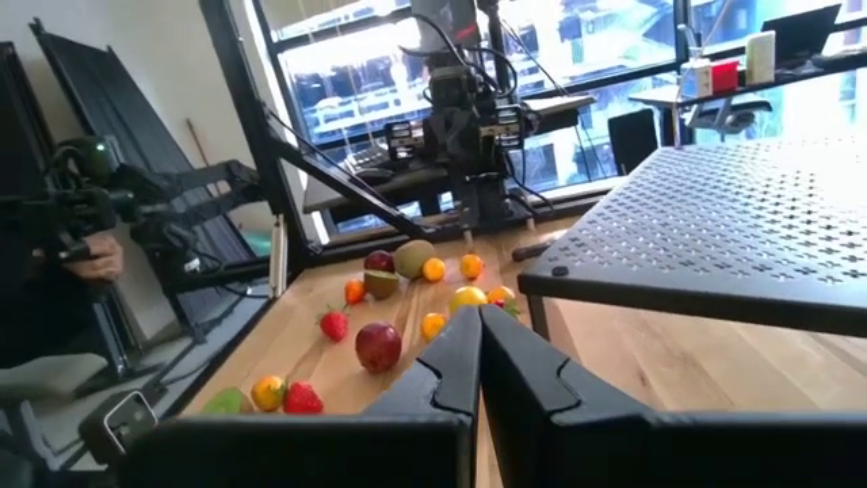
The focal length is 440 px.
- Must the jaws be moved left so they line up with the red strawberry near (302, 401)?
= yes
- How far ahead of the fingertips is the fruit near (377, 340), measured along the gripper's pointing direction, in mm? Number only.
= 272
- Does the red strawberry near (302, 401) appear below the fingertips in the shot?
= yes
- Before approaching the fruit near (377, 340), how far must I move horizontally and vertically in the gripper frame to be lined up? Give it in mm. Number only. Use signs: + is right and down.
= -76, 181
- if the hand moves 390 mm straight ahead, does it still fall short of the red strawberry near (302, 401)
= no
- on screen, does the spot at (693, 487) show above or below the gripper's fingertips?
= below
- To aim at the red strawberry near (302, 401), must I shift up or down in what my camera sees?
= down
